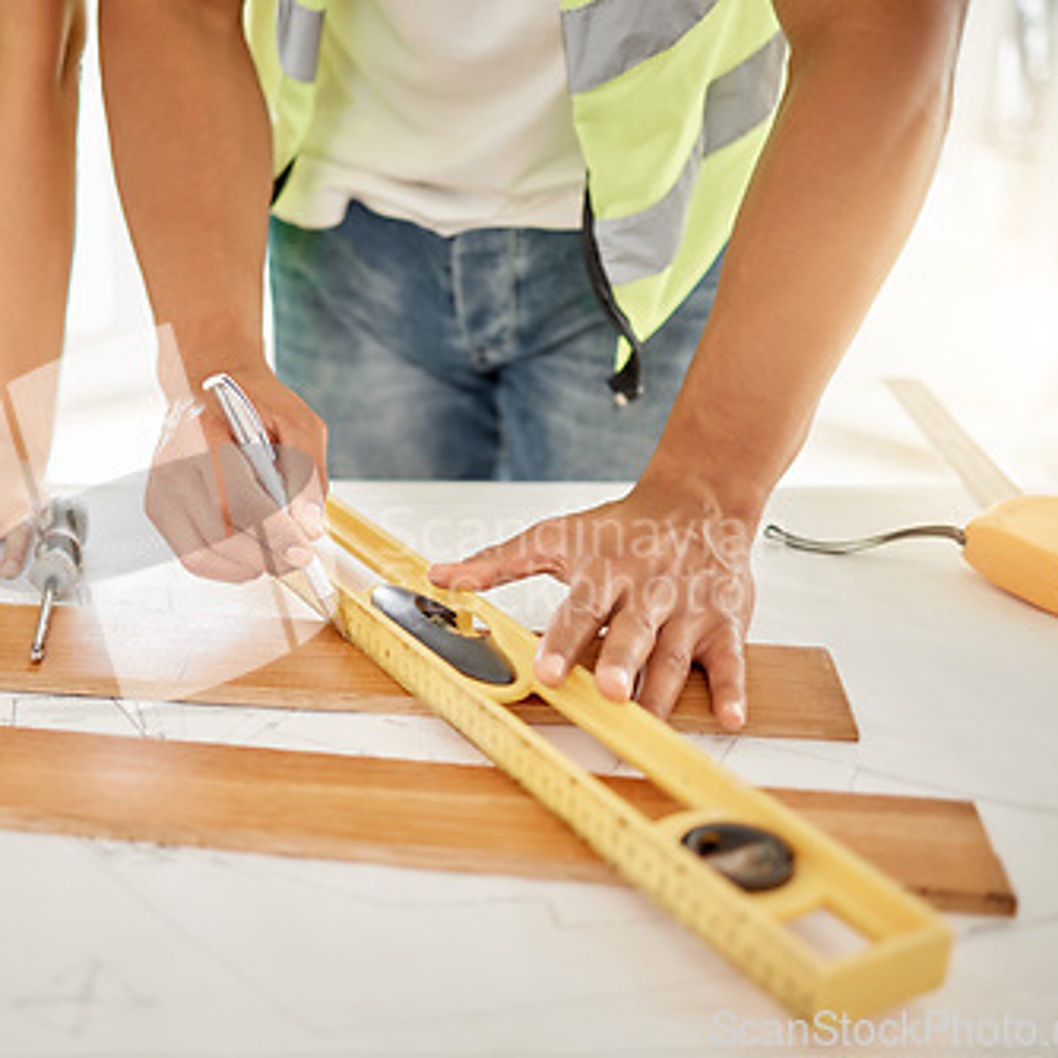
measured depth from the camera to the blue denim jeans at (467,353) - 153 centimetres.
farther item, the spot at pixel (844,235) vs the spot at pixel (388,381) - The spot at pixel (388,381).
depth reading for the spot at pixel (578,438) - 154 centimetres.
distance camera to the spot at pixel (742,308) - 121 centimetres.
